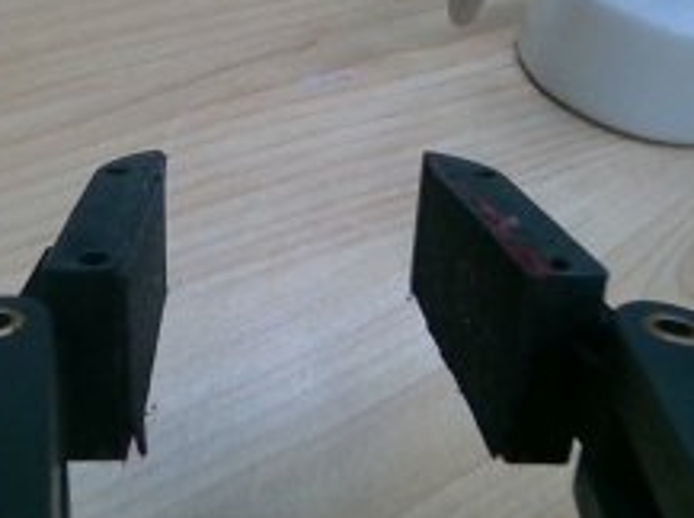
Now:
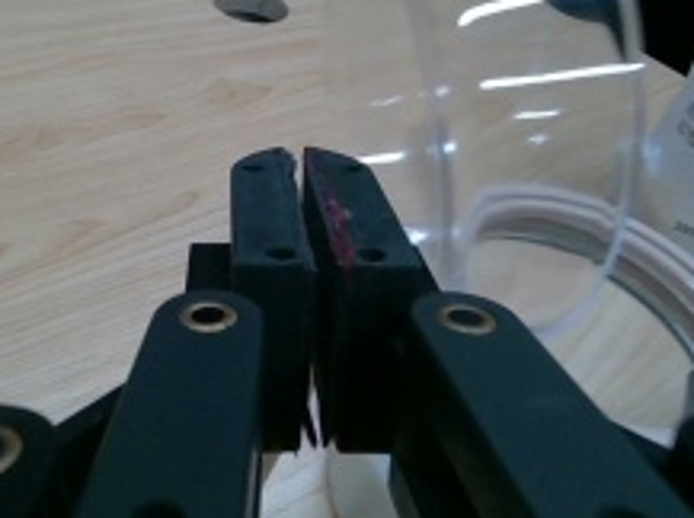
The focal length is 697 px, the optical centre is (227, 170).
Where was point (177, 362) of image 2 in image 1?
on the gripper
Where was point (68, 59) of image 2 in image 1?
out of view
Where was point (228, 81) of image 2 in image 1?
out of view
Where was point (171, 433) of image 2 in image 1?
on the gripper
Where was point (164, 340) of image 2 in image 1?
on the gripper
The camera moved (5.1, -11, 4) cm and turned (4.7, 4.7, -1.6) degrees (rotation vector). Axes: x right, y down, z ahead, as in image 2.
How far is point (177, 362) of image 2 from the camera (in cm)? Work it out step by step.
Match in image 1: it moves with the camera, so can't triangulate
Depth by eye ≈ 6.4 cm
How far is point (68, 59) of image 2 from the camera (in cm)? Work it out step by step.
Match in image 1: out of view, so can't triangulate
Depth by eye ≈ 37.1 cm
